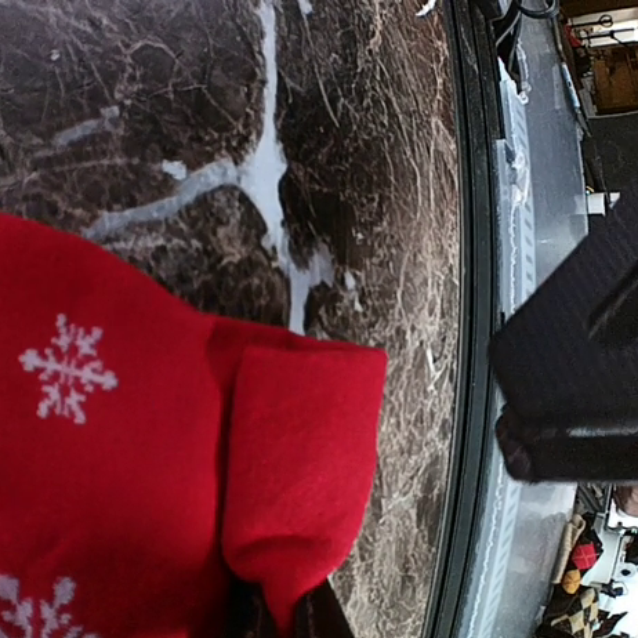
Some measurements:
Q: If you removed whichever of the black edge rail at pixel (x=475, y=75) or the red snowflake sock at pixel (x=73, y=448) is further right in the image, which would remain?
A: the red snowflake sock
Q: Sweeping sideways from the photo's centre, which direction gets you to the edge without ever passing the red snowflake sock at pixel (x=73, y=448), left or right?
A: right
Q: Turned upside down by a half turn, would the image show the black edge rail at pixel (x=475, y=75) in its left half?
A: yes
